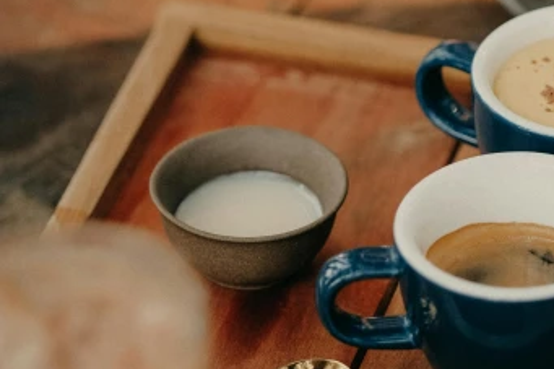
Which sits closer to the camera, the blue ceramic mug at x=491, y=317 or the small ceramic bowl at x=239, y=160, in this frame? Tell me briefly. It looks like the blue ceramic mug is nearer.
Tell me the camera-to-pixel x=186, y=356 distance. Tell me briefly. Maybe 51.4 cm.
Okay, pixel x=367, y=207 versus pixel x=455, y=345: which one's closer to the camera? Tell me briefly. Going with pixel x=455, y=345.
